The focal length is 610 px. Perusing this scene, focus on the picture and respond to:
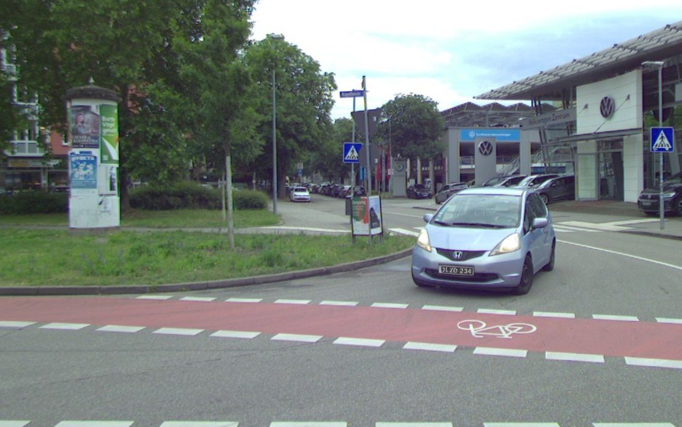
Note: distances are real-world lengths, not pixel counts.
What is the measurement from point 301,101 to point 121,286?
52.8 metres

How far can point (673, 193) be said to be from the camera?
22774mm

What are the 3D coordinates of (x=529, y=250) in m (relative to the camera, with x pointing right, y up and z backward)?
(2.69, -0.49, -8.66)

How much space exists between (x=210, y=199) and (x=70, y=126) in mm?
16962

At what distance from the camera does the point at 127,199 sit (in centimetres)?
3284

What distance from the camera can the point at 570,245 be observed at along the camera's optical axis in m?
14.9

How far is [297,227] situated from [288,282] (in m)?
10.9

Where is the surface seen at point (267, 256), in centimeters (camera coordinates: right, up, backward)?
(-131, -74, -1125)

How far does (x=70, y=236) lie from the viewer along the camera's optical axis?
58.5ft

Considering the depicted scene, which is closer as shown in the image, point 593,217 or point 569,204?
point 593,217

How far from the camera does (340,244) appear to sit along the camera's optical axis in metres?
14.2

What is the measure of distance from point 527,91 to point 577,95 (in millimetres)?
6808

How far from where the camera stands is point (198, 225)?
73.7ft

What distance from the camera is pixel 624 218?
23151 millimetres

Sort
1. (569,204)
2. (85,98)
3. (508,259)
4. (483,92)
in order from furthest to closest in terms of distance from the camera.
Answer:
(483,92), (569,204), (85,98), (508,259)

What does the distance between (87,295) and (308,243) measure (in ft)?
21.6

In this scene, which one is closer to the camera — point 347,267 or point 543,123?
point 347,267

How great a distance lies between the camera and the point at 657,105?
1155 inches

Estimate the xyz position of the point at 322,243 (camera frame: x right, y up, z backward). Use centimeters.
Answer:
(-42, -70, -1515)

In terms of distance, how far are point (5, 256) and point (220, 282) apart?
7052 mm

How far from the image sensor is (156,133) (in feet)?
90.7

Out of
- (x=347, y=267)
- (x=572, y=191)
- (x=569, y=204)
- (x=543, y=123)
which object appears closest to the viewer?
(x=347, y=267)
